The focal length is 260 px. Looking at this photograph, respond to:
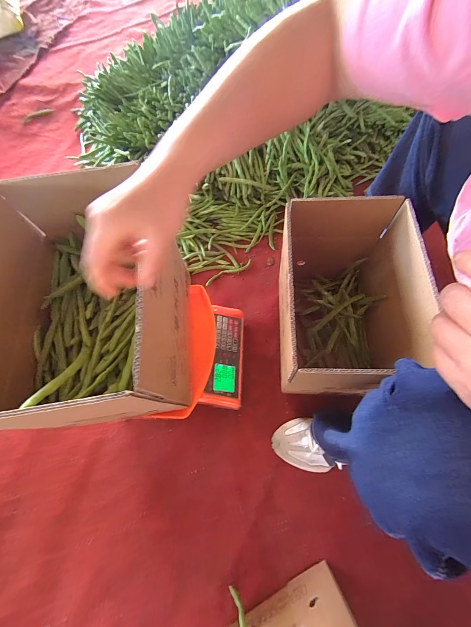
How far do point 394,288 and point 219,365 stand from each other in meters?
0.393

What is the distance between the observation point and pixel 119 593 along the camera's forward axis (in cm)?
51.1

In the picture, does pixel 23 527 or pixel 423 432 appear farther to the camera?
pixel 23 527

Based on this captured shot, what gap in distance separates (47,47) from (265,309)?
2.051 metres

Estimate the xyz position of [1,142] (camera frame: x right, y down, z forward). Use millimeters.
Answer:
(-987, -726, 1099)

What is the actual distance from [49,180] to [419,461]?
0.487 meters

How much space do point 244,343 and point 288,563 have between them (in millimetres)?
433

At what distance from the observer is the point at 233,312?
0.653 metres

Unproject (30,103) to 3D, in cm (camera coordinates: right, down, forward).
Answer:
(-96.5, -99.6, 121.7)

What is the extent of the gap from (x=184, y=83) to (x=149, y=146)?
0.241m

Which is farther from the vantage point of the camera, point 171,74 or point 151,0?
point 151,0

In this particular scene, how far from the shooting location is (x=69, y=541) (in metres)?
0.544

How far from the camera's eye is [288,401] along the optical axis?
611 mm

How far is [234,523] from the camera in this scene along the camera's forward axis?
1.758ft

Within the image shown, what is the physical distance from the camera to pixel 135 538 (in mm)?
538

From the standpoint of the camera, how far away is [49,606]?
0.514 meters

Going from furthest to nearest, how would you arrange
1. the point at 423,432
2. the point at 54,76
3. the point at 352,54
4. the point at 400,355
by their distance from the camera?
1. the point at 54,76
2. the point at 400,355
3. the point at 352,54
4. the point at 423,432

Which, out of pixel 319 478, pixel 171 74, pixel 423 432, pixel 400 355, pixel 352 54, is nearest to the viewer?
pixel 423 432

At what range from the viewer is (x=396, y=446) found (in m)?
0.174

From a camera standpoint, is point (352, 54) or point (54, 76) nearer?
point (352, 54)

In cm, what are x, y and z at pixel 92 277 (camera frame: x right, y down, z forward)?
(-11.9, -3.1, 22.1)

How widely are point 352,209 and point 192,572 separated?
0.742 m

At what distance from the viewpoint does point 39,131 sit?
1.156 meters
